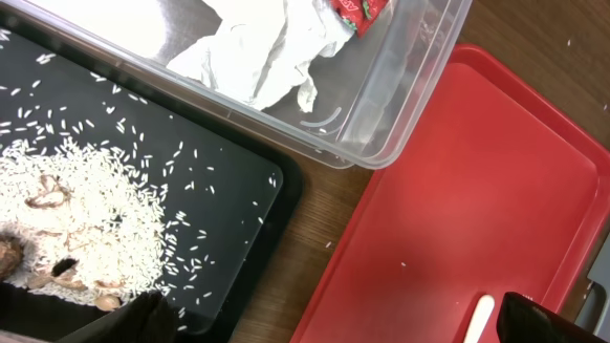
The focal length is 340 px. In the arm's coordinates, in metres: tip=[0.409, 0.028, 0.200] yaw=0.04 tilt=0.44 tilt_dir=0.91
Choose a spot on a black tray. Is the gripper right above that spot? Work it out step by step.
Black tray: at (257, 176)
Where the gripper would land: (264, 199)
Gap right in the picture ≈ -0.005 m
Gap up in the picture ≈ 0.020 m
Picture right, in the arm's axes = (cos(yaw), sin(yaw)) = (cos(0.04), sin(0.04)) = (0.999, 0.040)
Picture up, in the arm's axes = (-sin(yaw), cos(yaw)) = (-0.040, 0.999)
Move = gap right × picture right + gap up × picture up = -0.005 × (0.999, 0.040) + 0.020 × (-0.040, 0.999) = (-0.006, 0.020) m
Goal = tip + move = (0.409, 0.028) + (-0.006, 0.020) = (0.403, 0.048) m
Length of the move = √((-0.006)² + 0.020²) = 0.021 m
Lined up (within 0.02 m)? 0.021 ≥ 0.02, so no
